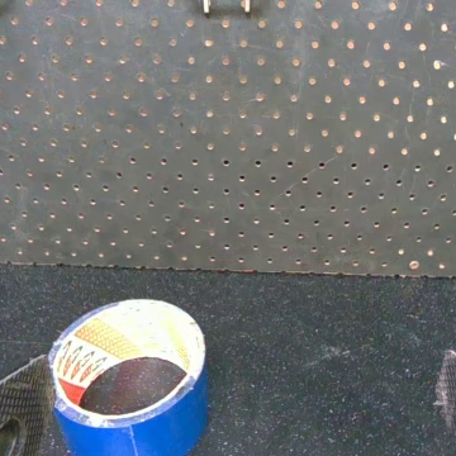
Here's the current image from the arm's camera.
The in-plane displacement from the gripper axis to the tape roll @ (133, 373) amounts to 80 mm left and 145 mm down.
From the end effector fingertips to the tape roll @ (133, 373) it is 210 mm.
